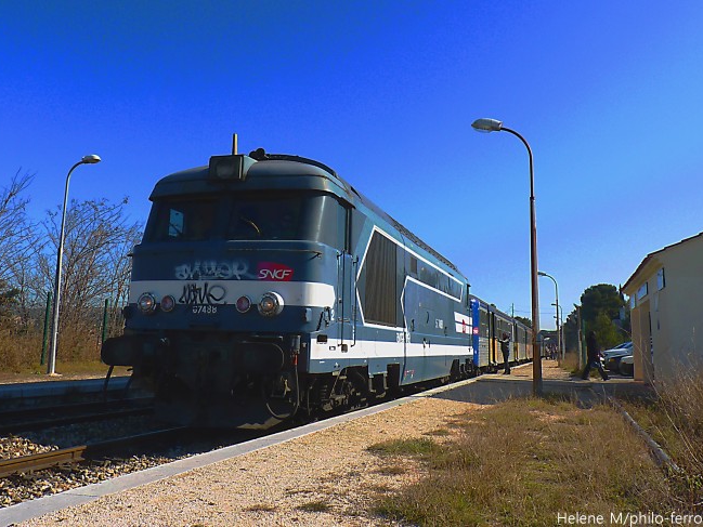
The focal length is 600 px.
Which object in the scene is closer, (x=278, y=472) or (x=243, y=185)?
(x=278, y=472)

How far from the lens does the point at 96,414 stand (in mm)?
10119

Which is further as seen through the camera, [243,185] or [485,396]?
[485,396]

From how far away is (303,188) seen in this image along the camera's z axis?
319 inches

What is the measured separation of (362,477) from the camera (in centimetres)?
563

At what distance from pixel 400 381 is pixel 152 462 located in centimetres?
542

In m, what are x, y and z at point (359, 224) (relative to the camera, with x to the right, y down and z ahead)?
(0.11, -0.60, 9.35)

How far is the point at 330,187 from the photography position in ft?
27.4

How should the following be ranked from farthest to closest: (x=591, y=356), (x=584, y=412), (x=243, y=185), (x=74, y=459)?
(x=591, y=356), (x=584, y=412), (x=243, y=185), (x=74, y=459)

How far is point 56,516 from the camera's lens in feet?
14.0

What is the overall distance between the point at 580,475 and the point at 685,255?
1175 centimetres

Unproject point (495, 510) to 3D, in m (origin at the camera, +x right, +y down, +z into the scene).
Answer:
(1.04, 1.78, 4.40)

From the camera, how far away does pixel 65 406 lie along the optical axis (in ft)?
36.1

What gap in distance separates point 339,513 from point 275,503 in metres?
0.57

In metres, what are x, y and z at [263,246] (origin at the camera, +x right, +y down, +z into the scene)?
(-1.14, -0.23, 7.80)

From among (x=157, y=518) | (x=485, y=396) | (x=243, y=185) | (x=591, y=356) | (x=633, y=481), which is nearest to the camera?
(x=157, y=518)

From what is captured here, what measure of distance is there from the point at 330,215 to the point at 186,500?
4.57 m

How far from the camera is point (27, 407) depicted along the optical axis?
1170cm

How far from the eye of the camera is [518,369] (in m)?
34.9

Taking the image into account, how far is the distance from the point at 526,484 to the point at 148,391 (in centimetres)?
516

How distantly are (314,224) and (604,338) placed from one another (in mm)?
44821

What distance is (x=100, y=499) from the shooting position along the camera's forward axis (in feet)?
15.4

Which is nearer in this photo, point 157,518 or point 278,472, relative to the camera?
point 157,518
